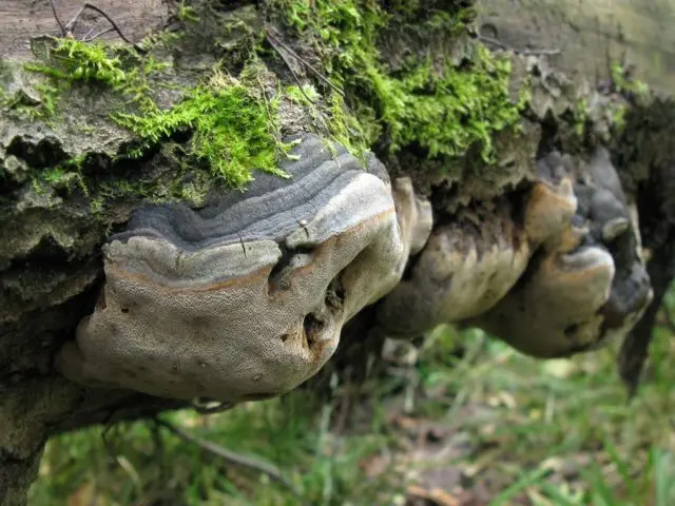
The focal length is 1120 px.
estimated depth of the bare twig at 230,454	57.1 cm.
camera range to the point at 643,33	41.7 cm.
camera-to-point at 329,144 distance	27.1 cm.
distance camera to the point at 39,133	25.1 cm.
